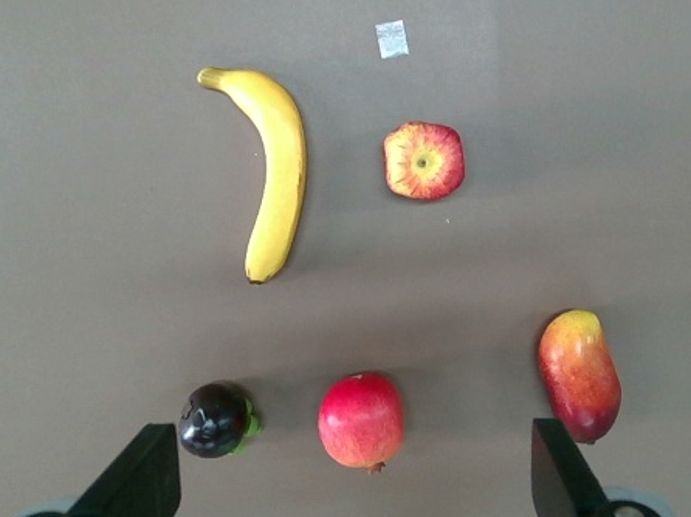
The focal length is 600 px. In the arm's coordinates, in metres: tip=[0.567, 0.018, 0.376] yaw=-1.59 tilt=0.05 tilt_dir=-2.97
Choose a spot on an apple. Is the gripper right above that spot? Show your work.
Apple: pixel (425, 155)
Where the gripper would land: (381, 217)
Gap right in the picture ≈ 0.037 m
Gap up in the picture ≈ 0.058 m
Picture right, in the arm's axes = (cos(yaw), sin(yaw)) = (cos(-1.59), sin(-1.59)) = (-0.019, -1.000)
Picture up, in the arm's axes = (-sin(yaw), cos(yaw)) = (1.000, -0.019)
Move = gap right × picture right + gap up × picture up = 0.037 × (-0.019, -1.000) + 0.058 × (1.000, -0.019) = (0.057, -0.038) m
Goal = tip + move = (0.567, 0.018) + (0.057, -0.038) = (0.624, -0.020) m
Distance to move = √(0.057² + (-0.038)²) = 0.069 m
Lined up (within 0.02 m)? 0.069 ≥ 0.02, so no
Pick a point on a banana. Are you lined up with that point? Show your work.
Banana: pixel (259, 96)
Where the gripper would land: (381, 217)
Gap right in the picture ≈ -0.098 m
Gap up in the picture ≈ 0.108 m
Picture right, in the arm's axes = (cos(yaw), sin(yaw)) = (cos(-1.59), sin(-1.59)) = (-0.019, -1.000)
Picture up, in the arm's axes = (-sin(yaw), cos(yaw)) = (1.000, -0.019)
Move = gap right × picture right + gap up × picture up = -0.098 × (-0.019, -1.000) + 0.108 × (1.000, -0.019) = (0.110, 0.096) m
Goal = tip + move = (0.567, 0.018) + (0.110, 0.096) = (0.677, 0.114) m
Distance to move = √(0.110² + 0.096²) = 0.146 m
Lined up (within 0.02 m)? 0.146 ≥ 0.02, so no
